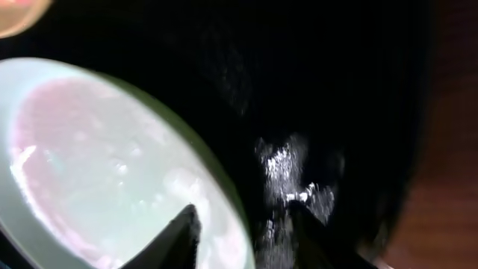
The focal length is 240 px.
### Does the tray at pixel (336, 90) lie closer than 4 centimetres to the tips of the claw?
No.

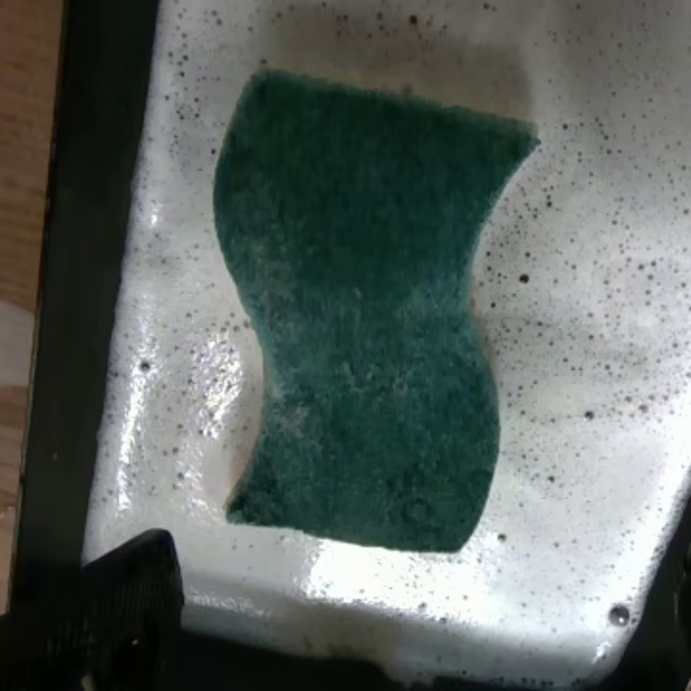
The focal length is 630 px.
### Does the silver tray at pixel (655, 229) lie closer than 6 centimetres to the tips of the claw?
No.

